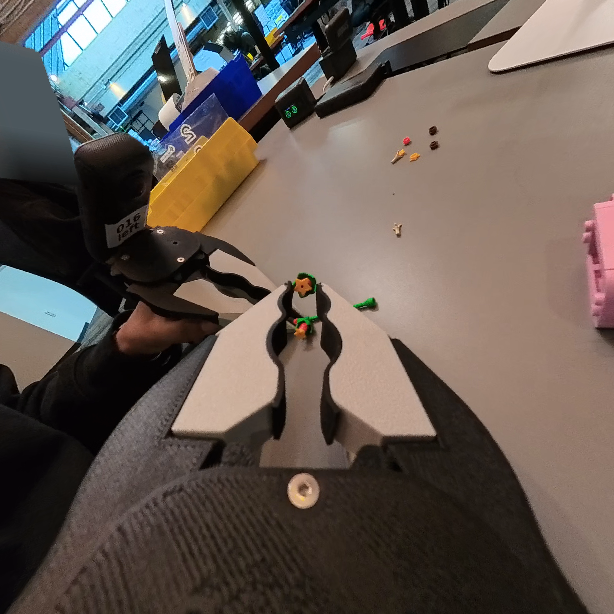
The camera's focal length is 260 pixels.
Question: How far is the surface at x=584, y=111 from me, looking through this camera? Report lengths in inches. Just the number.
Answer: 7.2

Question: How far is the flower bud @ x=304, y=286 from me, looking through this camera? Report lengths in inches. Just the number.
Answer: 5.7

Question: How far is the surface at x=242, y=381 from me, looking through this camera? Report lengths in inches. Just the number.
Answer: 3.0

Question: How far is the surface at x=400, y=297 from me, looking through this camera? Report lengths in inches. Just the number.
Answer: 7.3

